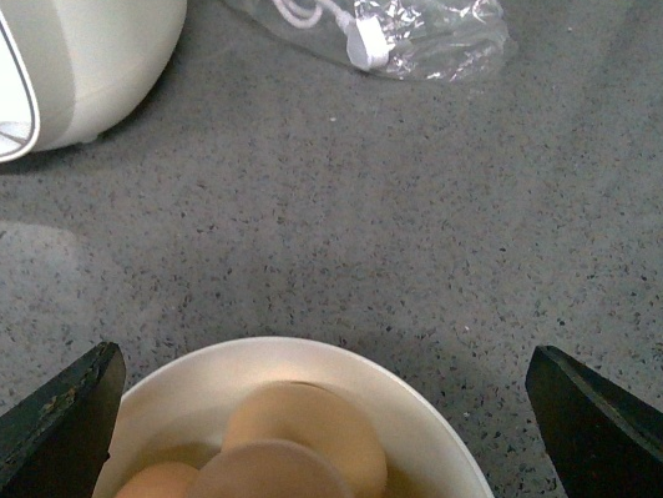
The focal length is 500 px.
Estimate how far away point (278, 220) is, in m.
0.255
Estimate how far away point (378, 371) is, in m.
0.147
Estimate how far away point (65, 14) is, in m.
0.221
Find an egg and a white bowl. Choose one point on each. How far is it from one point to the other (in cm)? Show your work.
Egg: at (305, 415), depth ≈ 14.2 cm
White bowl: at (175, 412), depth ≈ 15.3 cm
Gap in the image plane ≈ 4.0 cm
Depth gap = 15.3 - 14.2 = 1.1 cm
Straight-line distance = √(gap in the image plane² + depth gap²) = √(4.0² + 1.1²) = 4.1 cm
